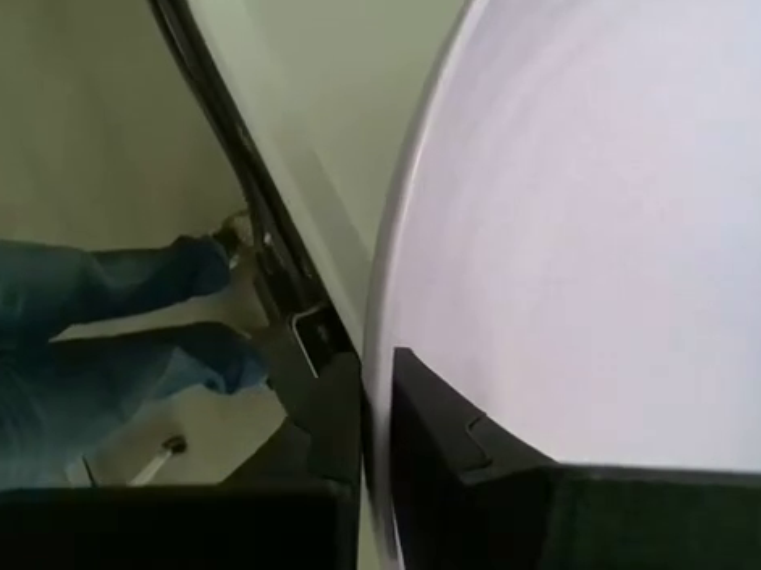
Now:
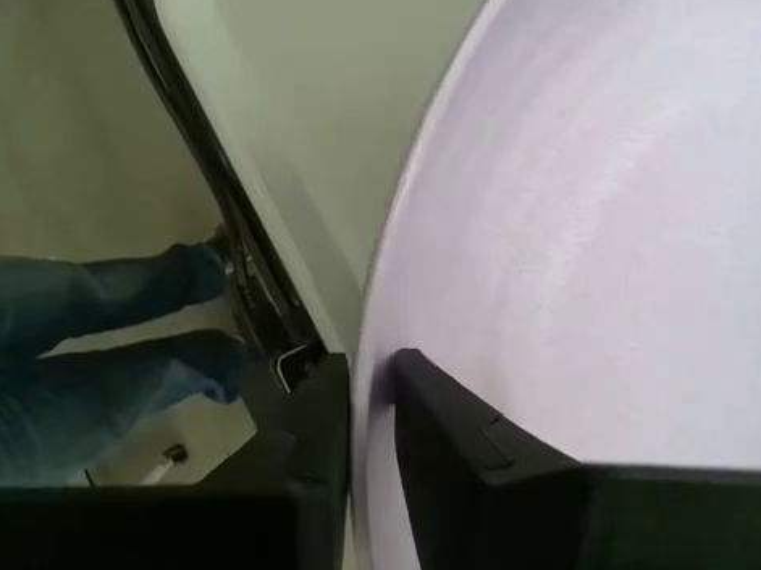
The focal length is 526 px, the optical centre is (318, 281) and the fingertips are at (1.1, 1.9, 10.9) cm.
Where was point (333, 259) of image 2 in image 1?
[348, 234]
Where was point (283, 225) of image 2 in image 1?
[302, 200]
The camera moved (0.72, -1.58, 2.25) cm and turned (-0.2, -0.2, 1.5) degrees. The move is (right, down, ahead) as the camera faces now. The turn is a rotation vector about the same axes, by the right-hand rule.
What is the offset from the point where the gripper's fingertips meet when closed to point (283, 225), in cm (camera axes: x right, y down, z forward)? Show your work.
In image 1: (302, 200)
Lens distortion: small
With the camera's turn undone = (302, 200) rotated by (0.2, 0.2, -1.5) degrees = (302, 199)
Disparity in y = 199 - 225 = -26 px
Pixels from centre = 199 - 281 = -82 px
Depth = (focal length * move down - pixels from centre * move ahead) / disparity = (526 * (-1.58) - (-82) * 2.25) / (-26) = (-831.08 - (-184.5)) / (-26) = -646.58 / (-26) = 24.9 cm
Right of the camera = (x - centre x) * depth / focal length = (283 - 318) * 24.9 / 526 = -1.7 cm
Down from the camera = (y - centre y) * depth / focal length = (225 - 281) * 24.9 / 526 = -2.7 cm
From the fingertips = (right, down, depth) - fingertips = (-1.7, -2.7, 24.9) - (1.1, 1.9, 10.9) = (-2.8, -4.6, 14.0) cm
If I closed now, would that point be between the fingertips? no
